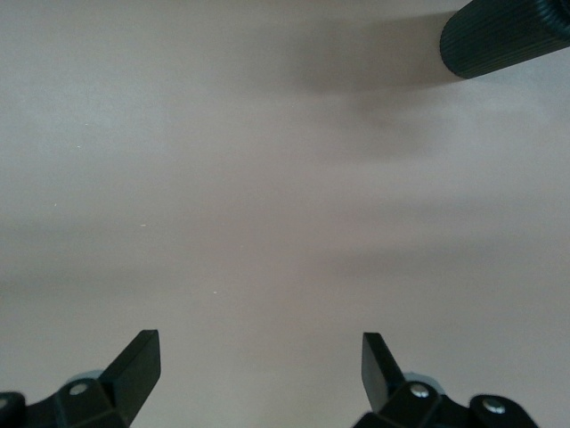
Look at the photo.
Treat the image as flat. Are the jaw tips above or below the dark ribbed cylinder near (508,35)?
Below
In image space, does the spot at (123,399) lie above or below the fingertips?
Below
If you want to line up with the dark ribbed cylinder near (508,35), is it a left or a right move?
Right
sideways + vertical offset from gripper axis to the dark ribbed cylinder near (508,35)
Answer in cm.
Right: 25.3 centimeters; up: 23.0 centimeters
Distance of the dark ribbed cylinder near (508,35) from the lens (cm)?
37.0 centimeters
